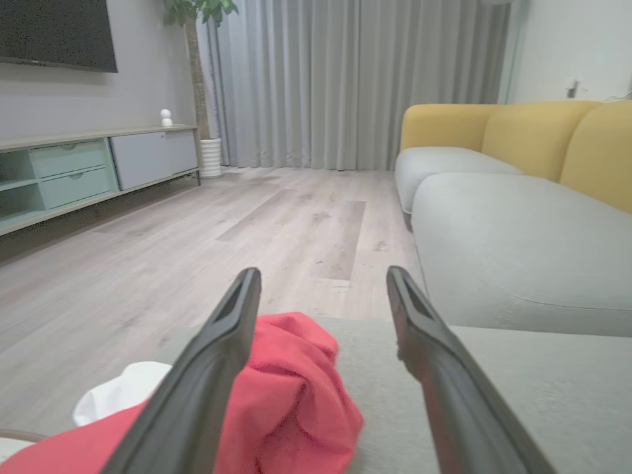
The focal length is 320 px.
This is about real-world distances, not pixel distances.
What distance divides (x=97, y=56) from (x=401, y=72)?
2575mm

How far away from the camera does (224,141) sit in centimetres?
379.5

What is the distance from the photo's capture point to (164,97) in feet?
9.402

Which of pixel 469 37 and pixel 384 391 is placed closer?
pixel 384 391

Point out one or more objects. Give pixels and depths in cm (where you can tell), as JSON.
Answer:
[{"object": "TV", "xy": [6, 29], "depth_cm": 151.2}, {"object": "grey-and-yellow sofa", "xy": [558, 249], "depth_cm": 60.9}, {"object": "low cabinet", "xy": [66, 170], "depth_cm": 163.5}, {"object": "plant", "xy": [199, 9]}]

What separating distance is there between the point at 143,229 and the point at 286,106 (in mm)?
2322

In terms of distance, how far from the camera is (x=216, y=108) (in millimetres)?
3668

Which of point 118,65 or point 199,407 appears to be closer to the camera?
point 199,407

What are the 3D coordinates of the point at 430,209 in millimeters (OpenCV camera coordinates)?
(405, -98, 1135)

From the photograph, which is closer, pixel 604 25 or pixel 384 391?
pixel 384 391

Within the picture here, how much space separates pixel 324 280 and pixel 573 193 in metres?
0.917

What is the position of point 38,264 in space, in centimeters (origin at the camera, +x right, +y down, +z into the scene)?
(-120.9, 12.2, 138.4)

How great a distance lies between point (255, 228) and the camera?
181.4cm

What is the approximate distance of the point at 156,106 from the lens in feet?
9.038

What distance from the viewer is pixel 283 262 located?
1397mm

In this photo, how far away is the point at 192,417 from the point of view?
0.059 metres

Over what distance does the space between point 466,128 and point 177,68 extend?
8.492ft

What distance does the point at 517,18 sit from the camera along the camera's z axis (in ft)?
9.166
